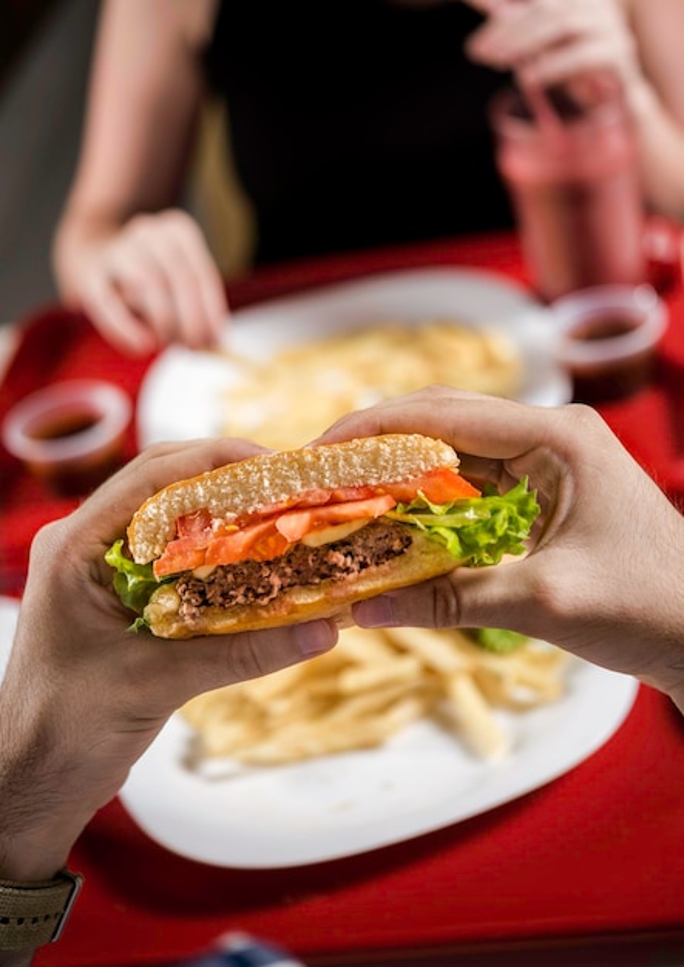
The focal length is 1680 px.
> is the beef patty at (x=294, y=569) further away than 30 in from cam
no
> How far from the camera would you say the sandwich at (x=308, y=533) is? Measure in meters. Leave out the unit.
0.596
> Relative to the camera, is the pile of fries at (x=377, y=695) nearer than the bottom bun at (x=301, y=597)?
no
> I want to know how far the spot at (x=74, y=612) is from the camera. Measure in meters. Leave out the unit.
0.579
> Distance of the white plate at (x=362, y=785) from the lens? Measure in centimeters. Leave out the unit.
72.9
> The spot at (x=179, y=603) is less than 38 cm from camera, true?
no
